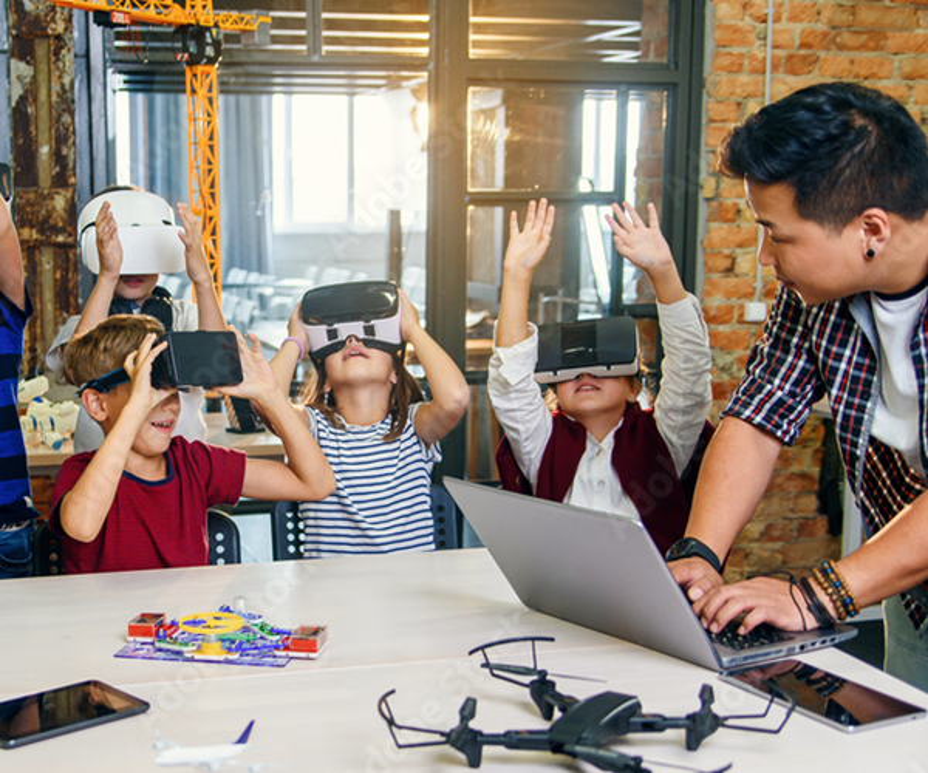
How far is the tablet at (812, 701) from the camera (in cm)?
114.3
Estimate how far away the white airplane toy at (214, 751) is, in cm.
99.8
